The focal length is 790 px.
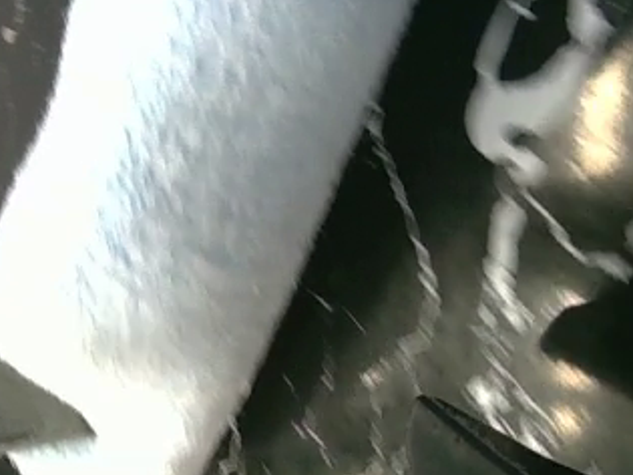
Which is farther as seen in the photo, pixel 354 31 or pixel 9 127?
pixel 9 127

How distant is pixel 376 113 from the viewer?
179 mm

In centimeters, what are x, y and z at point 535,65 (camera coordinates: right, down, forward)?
(3.9, -3.1, 15.4)

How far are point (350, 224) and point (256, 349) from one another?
0.122ft

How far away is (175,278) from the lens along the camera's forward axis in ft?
0.518

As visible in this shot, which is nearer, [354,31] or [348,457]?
[354,31]

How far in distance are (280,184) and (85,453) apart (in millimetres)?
91

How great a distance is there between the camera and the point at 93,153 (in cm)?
14.8

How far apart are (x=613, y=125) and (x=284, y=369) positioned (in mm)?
106

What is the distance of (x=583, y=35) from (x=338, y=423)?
0.109 metres

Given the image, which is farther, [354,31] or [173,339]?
[173,339]

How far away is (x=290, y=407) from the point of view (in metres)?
0.216

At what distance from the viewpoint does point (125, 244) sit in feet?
0.503

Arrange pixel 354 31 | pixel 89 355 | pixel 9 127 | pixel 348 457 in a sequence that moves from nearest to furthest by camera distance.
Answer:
pixel 354 31 < pixel 89 355 < pixel 348 457 < pixel 9 127

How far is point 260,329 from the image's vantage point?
0.175 meters

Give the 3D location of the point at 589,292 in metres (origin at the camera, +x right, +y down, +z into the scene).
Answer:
(0.051, 0.011, 0.156)

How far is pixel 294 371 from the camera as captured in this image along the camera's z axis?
21.3cm

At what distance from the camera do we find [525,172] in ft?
0.523

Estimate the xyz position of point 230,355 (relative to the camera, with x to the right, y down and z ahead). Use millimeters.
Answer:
(-19, 26, 175)

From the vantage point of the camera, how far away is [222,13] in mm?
135

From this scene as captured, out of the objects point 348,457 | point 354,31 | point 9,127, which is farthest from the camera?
point 9,127

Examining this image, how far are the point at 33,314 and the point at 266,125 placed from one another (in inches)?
2.57
